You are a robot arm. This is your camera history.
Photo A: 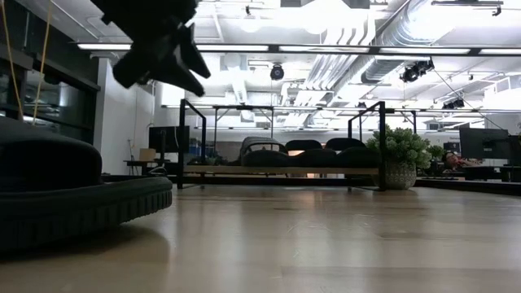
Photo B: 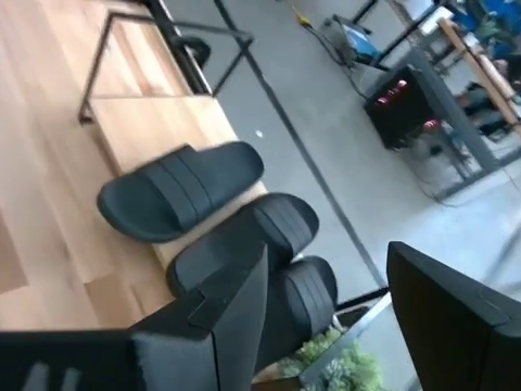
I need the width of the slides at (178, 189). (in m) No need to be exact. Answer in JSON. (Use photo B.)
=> {"estimate_m": 0.09}
